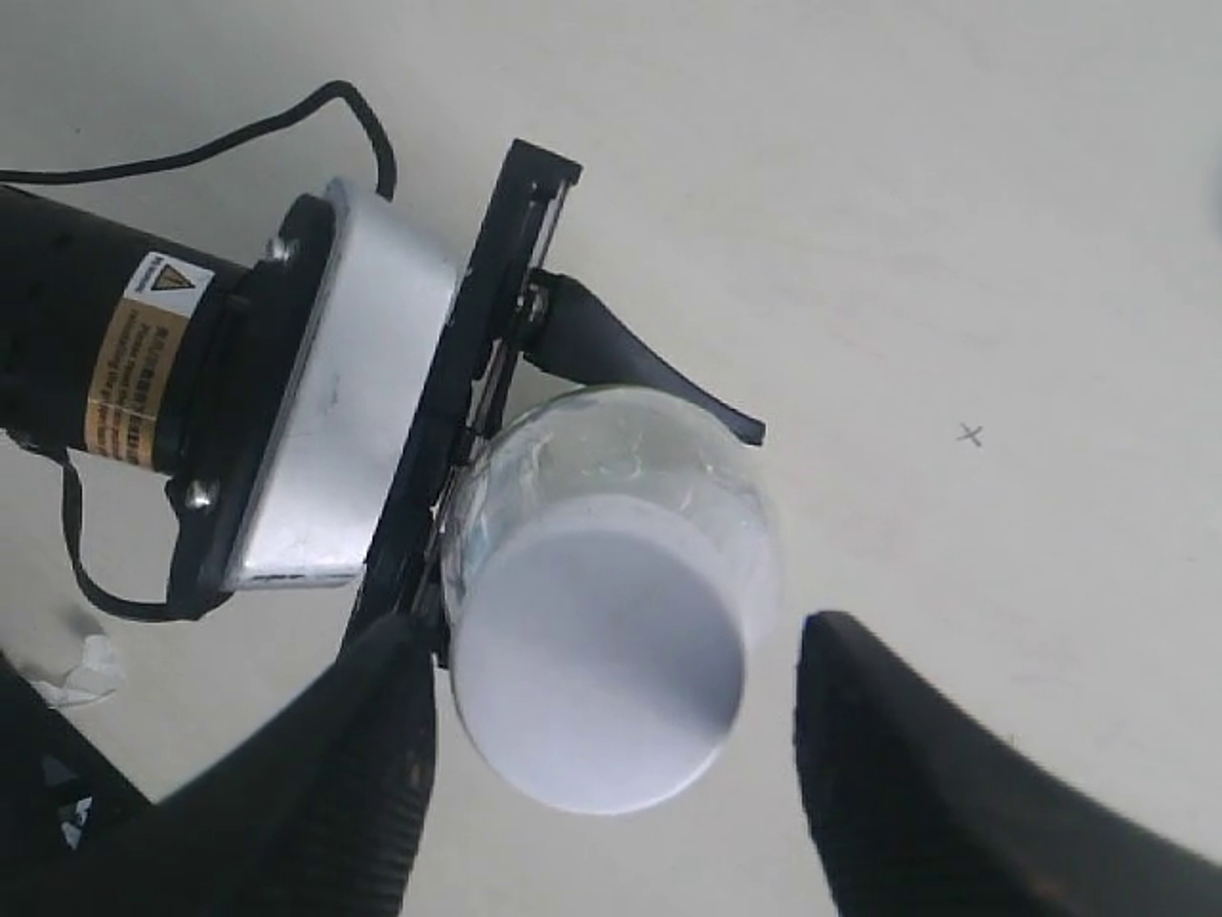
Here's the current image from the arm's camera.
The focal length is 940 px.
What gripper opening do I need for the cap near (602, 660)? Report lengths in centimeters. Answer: 3.9 centimeters
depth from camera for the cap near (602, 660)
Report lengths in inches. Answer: 4.8 inches
